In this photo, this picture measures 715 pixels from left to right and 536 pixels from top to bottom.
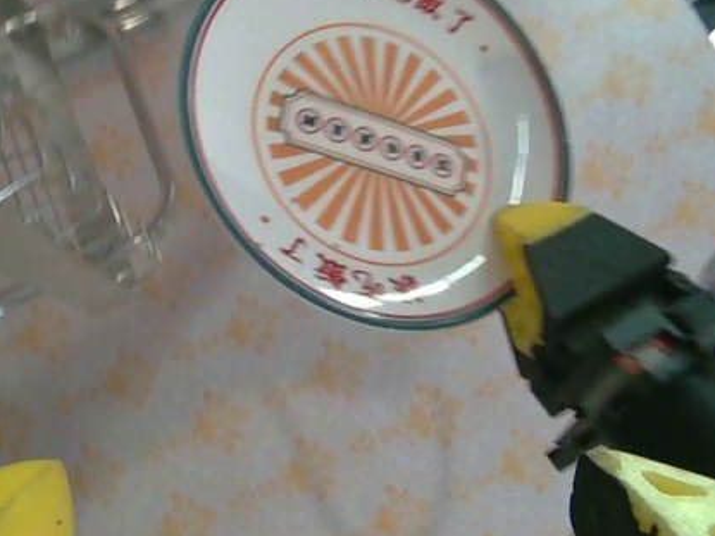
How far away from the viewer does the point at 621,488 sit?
0.266 feet

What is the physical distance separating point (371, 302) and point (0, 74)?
1.291 feet

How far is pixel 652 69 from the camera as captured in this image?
671mm

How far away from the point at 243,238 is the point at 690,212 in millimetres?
537

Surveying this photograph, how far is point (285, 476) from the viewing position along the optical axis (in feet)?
2.042

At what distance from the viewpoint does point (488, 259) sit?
0.295 meters

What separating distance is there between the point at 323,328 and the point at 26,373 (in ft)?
0.933

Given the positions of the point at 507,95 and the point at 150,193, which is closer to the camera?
the point at 507,95

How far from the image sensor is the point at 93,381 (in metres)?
0.629

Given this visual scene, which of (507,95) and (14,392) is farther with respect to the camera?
(14,392)

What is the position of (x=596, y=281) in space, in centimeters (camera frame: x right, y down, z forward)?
(9.0, 0.5, 26.2)

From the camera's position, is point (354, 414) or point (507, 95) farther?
point (354, 414)

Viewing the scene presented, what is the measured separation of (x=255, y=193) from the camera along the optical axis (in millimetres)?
263

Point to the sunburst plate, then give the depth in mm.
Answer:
[369, 152], 292 mm

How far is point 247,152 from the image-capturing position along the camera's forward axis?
0.871 feet

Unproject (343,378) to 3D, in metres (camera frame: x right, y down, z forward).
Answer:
(-0.014, 0.102, 0.635)

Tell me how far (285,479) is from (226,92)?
444 mm

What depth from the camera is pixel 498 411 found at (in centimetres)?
63.3
